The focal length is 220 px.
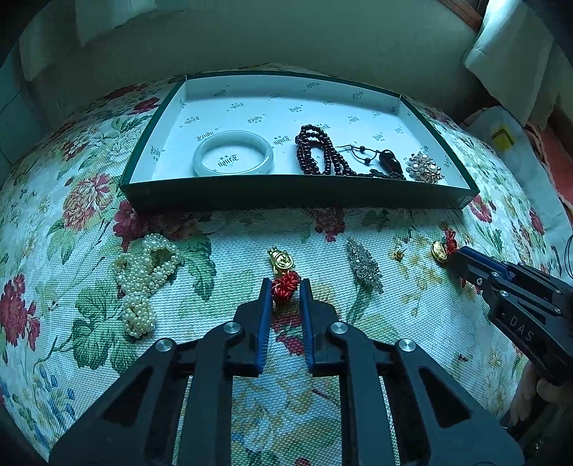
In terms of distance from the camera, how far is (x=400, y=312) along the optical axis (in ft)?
0.428

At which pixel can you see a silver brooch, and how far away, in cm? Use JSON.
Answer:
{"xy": [364, 264], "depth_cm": 13.8}

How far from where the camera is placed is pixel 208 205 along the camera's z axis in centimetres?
14.7

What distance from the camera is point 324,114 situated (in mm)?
250

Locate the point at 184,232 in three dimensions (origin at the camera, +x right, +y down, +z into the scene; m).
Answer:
(-0.071, 0.001, 0.142)

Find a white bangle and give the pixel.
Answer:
(233,154)

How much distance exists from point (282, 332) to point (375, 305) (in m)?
0.063

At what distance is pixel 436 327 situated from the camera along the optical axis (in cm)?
12.6

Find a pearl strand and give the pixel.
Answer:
(143,272)

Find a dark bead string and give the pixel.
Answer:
(319,151)

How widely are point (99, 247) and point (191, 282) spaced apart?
86mm

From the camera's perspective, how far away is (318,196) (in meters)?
0.154

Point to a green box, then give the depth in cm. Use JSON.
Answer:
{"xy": [297, 195], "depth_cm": 15.0}

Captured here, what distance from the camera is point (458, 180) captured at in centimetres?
19.8

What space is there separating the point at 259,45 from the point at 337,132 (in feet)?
1.145

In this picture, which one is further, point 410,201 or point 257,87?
point 257,87

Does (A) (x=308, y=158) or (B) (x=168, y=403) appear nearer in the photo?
(B) (x=168, y=403)

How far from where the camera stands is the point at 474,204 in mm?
212

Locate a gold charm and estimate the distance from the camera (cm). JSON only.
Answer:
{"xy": [281, 261], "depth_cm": 13.4}

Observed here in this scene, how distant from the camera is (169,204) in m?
0.137

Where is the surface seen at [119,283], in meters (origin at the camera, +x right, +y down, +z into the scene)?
(-0.110, 0.034, 0.112)

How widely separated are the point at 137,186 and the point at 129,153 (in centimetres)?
10.9

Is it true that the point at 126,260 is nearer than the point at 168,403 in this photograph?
No
